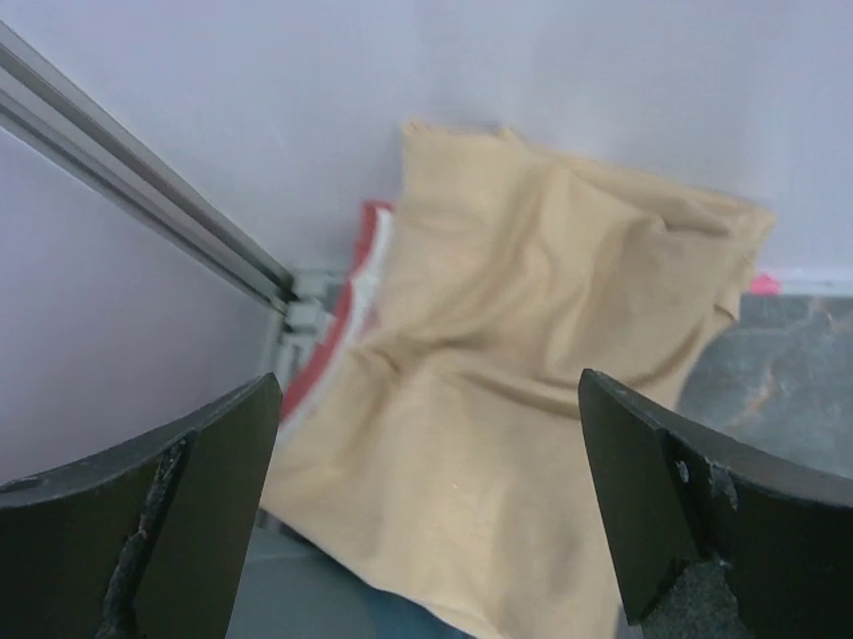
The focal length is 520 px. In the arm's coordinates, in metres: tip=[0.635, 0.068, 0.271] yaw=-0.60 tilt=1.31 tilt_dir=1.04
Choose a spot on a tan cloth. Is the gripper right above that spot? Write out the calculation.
Tan cloth: at (543, 265)
Where the gripper would land: (496, 465)
Gap right in the image ≈ 0.035 m
Gap up in the image ≈ 0.097 m
Image right, in the arm's axes = (cos(yaw), sin(yaw)) = (cos(-0.60), sin(-0.60)) = (0.825, -0.565)
Image up, in the arm's axes = (-sin(yaw), cos(yaw)) = (0.565, 0.825)
Move = gap right × image right + gap up × image up = 0.035 × (0.825, -0.565) + 0.097 × (0.565, 0.825) = (0.084, 0.060) m
Goal = tip + move = (0.635, 0.068) + (0.084, 0.060) = (0.719, 0.128) m
Length of the move = √(0.084² + 0.060²) = 0.103 m
Lined up (within 0.02 m)? 0.103 ≥ 0.02, so no
